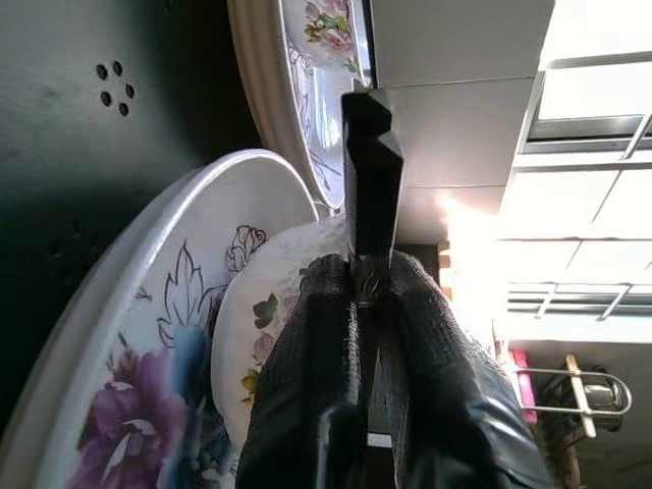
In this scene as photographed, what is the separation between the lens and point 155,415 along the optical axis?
0.402ft

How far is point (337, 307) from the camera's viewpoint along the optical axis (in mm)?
74

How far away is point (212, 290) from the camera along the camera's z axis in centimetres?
16.5

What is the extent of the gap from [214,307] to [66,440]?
3.83 inches

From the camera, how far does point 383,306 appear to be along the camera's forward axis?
8.0 cm

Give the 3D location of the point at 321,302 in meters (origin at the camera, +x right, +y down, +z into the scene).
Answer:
(-0.001, 0.012, 0.075)

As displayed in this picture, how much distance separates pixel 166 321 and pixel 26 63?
0.078 meters

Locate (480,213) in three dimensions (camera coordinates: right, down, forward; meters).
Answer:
(0.344, -0.054, 0.925)

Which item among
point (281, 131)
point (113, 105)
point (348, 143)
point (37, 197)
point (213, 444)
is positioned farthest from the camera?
point (281, 131)

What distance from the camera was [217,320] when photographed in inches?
6.55

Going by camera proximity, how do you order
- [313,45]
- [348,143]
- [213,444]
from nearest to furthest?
[348,143]
[213,444]
[313,45]

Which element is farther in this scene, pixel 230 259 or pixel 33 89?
pixel 230 259

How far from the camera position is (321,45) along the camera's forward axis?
0.258 metres

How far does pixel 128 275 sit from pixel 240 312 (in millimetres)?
82

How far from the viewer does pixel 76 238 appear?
106 mm

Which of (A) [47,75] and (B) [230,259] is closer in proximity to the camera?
(A) [47,75]

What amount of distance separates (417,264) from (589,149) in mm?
1070

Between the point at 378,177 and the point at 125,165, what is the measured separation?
0.303ft

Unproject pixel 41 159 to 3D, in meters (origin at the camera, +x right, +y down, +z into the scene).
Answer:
(-0.067, -0.018, 0.097)

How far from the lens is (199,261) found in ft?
0.512

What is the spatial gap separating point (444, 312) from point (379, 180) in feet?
0.083

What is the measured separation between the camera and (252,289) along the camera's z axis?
168 millimetres

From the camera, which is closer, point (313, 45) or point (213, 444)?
point (213, 444)
